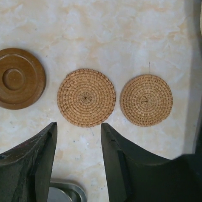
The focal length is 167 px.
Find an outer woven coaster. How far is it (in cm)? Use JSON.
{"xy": [145, 100], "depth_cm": 30.8}
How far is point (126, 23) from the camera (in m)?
0.305
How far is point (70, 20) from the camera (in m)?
0.300
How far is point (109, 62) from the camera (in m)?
0.307
